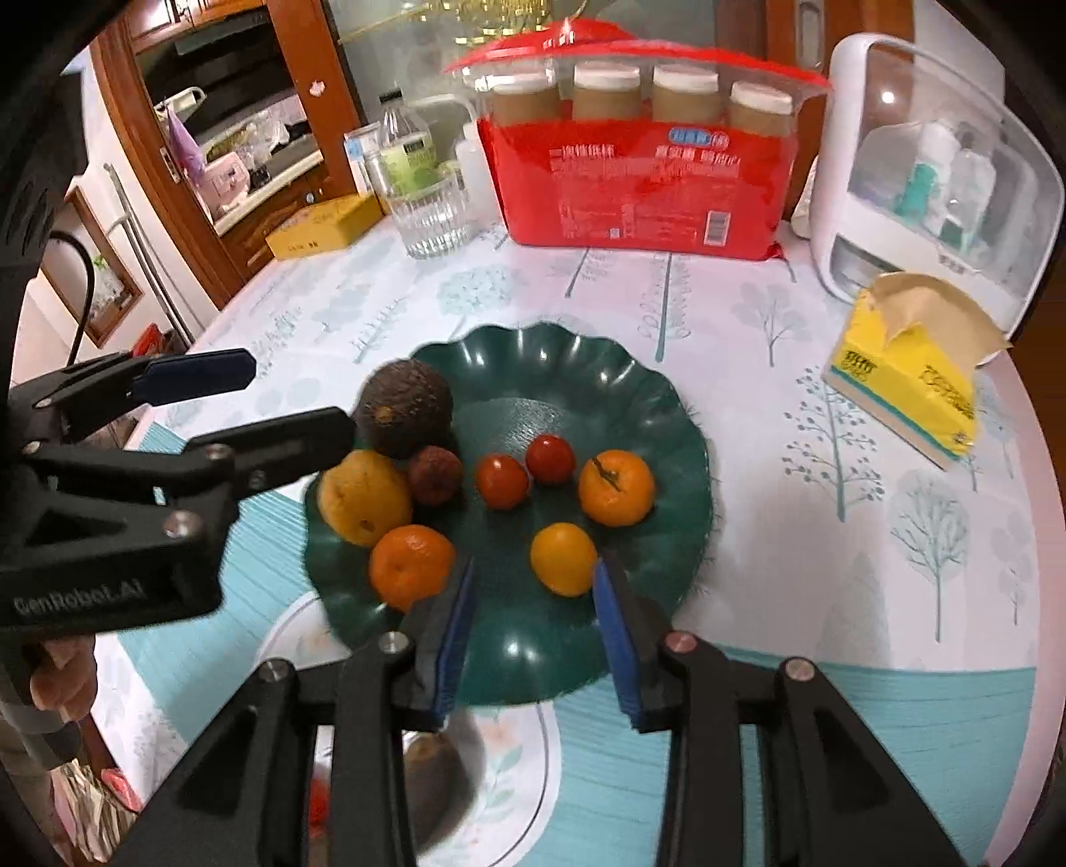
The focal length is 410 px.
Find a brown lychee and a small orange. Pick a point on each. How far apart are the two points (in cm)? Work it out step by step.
Brown lychee: pixel (435, 474), depth ~ 21.5 cm
Small orange: pixel (563, 559), depth ~ 18.4 cm
Gap across the image ~ 7.7 cm
Depth gap = 21.5 - 18.4 = 3.1 cm
Straight-line distance = sqrt(gap across the image**2 + depth gap**2) = sqrt(7.7**2 + 3.1**2) = 8.3 cm
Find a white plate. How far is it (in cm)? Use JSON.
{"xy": [514, 767], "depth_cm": 16.0}
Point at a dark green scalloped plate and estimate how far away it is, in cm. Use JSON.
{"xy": [567, 361], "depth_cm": 26.7}
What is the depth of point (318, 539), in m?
0.217
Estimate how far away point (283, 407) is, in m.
0.317
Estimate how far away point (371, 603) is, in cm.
20.2
